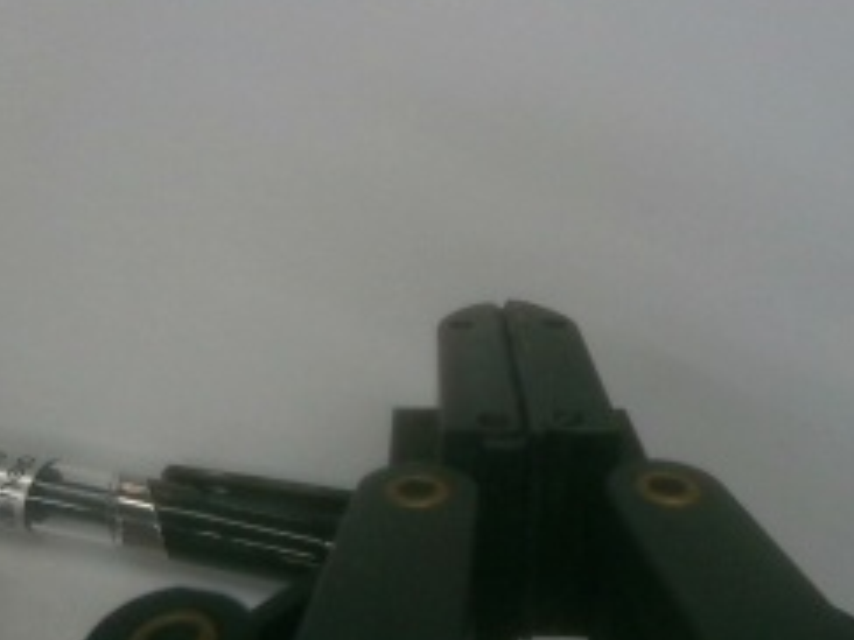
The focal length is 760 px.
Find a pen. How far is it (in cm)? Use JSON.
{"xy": [208, 515], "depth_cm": 10.0}
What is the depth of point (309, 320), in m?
0.14
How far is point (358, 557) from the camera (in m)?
0.06
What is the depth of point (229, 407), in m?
0.14
